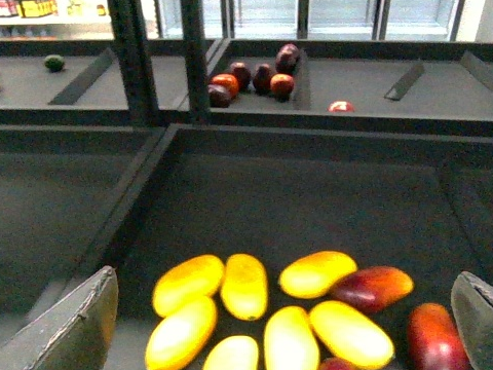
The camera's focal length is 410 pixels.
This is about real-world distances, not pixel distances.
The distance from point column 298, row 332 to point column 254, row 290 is 10.1 centimeters.
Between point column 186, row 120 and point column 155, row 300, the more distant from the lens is point column 186, row 120.
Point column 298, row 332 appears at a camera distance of 50.5 centimeters.
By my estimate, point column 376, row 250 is 70.5 centimeters from the camera.
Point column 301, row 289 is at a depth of 58.6 centimeters.
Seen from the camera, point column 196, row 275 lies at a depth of 59.8 centimeters.
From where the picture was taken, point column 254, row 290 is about 58.4 centimeters away.
